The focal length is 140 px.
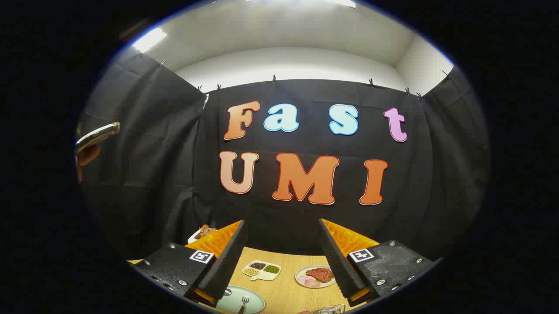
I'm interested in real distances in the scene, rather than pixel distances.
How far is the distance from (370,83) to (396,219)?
1.15 m

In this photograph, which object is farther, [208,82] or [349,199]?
[208,82]

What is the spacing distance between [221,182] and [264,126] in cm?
54.5

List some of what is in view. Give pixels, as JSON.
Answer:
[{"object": "wire cutlery holder", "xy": [331, 309]}, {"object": "phone", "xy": [96, 135]}, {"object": "wooden table", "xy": [286, 290]}, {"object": "pale green plate", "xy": [251, 301]}]

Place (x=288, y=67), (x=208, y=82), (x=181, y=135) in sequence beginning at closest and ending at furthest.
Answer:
(x=181, y=135) < (x=288, y=67) < (x=208, y=82)

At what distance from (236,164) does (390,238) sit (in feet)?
4.10

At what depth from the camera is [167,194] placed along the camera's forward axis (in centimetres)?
73.8

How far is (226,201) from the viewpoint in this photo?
3.077ft

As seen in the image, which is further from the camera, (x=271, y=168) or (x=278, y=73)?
(x=278, y=73)

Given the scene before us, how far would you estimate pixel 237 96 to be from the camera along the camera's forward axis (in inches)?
39.28

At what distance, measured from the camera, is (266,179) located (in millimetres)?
875

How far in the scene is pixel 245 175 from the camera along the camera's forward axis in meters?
0.91

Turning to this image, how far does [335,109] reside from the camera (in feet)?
2.67

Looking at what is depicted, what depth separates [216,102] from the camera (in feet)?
3.36

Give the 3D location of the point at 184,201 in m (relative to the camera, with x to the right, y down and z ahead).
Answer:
(-0.748, 0.342, 0.866)

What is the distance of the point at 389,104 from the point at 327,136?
0.58m

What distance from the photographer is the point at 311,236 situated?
0.77 metres

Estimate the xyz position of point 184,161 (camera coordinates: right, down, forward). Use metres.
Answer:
(-0.740, -0.009, 0.892)
